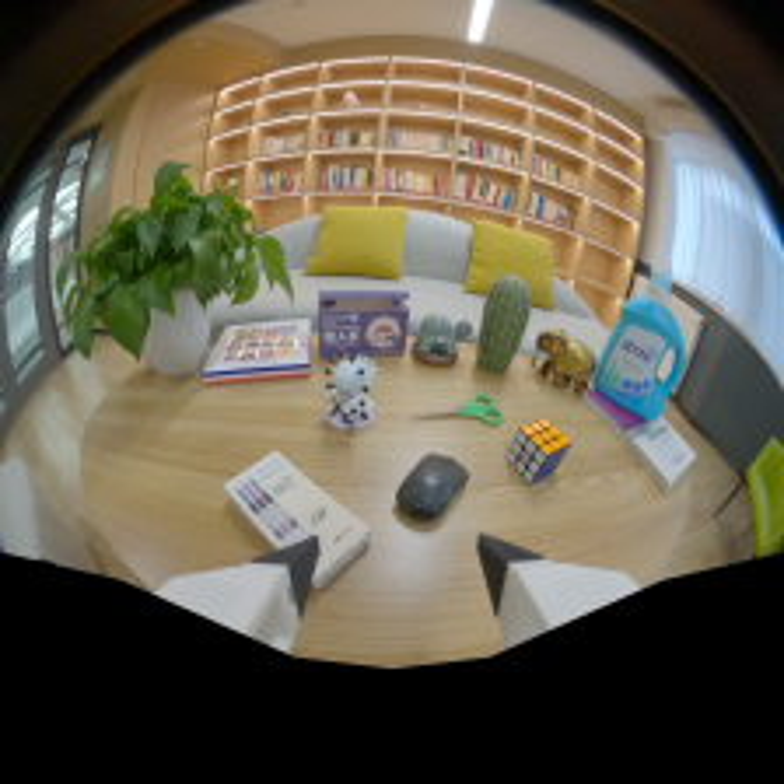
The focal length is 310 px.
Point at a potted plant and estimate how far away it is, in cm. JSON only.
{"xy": [166, 271], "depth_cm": 30.0}
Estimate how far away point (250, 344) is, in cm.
52.1
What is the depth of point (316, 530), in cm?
25.0
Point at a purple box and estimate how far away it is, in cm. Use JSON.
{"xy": [362, 327], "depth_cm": 52.6}
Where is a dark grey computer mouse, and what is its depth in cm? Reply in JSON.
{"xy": [432, 488], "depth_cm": 29.3}
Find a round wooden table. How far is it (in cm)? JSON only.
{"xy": [194, 439], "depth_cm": 34.9}
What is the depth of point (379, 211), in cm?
118.3
